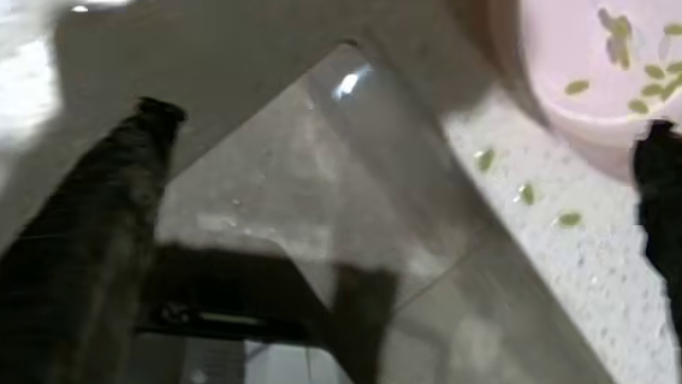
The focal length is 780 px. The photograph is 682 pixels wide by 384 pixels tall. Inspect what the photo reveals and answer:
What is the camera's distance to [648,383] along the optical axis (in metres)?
0.36

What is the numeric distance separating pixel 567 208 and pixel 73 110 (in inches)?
7.62

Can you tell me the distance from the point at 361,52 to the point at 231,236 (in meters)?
0.08

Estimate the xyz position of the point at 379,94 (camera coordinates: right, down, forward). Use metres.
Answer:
(0.014, -0.035, 0.287)

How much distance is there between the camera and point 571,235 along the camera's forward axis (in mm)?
324

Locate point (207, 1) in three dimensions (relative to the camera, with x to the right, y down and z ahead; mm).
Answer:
(-44, -63, 262)

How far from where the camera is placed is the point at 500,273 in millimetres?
323

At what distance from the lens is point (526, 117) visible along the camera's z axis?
304 mm

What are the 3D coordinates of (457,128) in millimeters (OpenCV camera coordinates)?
(44, -24, 298)

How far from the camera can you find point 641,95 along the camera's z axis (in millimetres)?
316

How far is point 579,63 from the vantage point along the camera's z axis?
305 mm

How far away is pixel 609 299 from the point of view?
0.34 meters

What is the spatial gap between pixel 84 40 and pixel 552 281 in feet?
0.67

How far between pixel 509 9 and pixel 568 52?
45 millimetres

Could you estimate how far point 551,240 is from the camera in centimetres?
32.3

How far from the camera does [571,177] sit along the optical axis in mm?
317

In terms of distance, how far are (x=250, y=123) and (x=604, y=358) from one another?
189 millimetres

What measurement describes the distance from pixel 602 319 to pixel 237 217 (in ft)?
0.54
